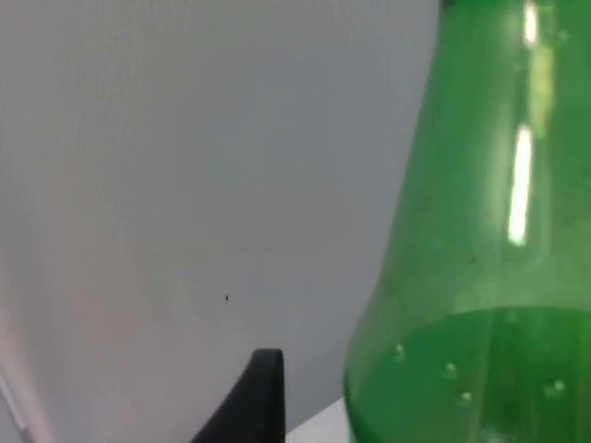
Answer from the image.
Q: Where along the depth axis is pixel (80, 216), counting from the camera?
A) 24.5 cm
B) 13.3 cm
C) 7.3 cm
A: A) 24.5 cm
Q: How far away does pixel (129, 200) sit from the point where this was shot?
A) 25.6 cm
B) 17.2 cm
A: A) 25.6 cm
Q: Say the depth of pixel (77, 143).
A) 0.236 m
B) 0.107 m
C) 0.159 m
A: A) 0.236 m
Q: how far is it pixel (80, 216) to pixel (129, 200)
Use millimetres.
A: 22 mm.
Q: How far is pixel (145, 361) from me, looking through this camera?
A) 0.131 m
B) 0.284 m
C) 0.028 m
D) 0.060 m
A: B) 0.284 m
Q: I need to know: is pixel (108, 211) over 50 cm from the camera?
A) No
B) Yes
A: A) No
